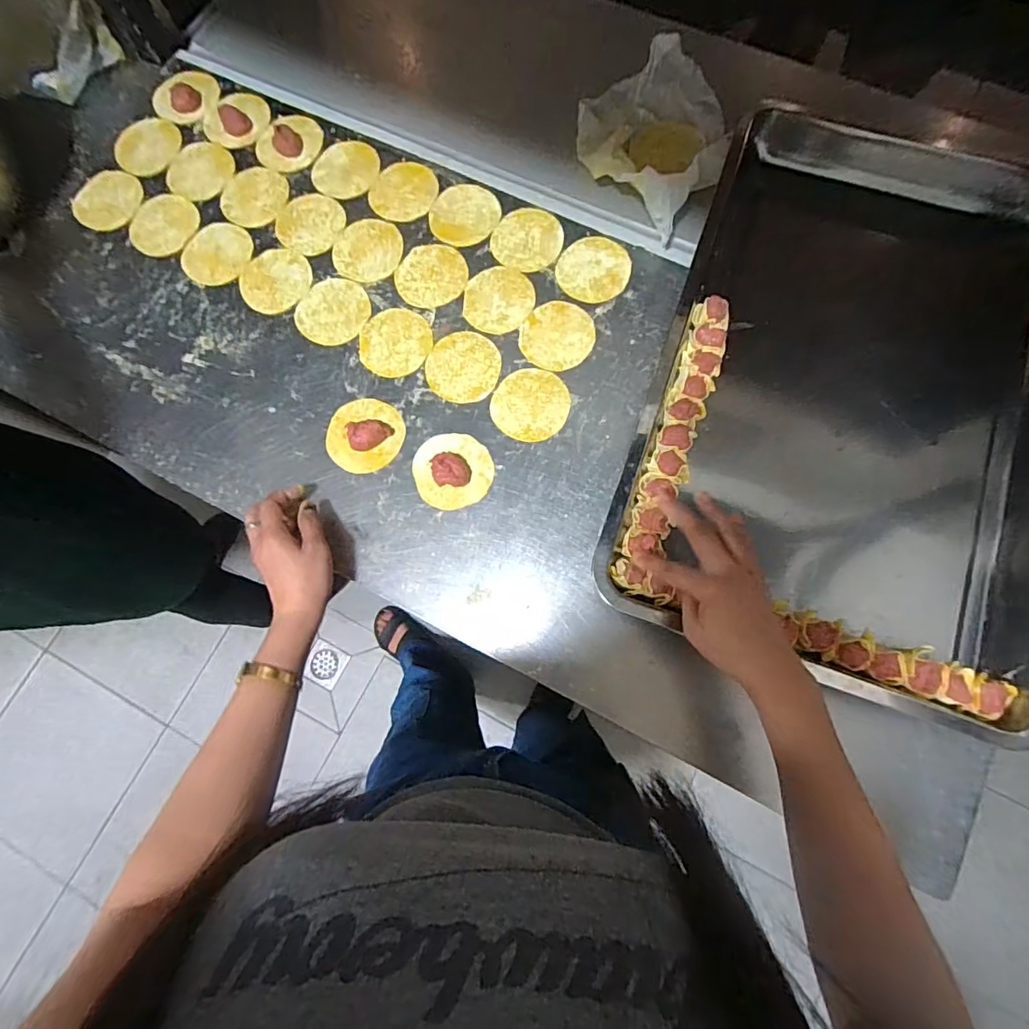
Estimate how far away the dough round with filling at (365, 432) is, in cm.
54.3
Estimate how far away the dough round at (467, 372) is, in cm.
56.7
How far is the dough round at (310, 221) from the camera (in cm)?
61.7
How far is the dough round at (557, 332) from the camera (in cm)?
57.2
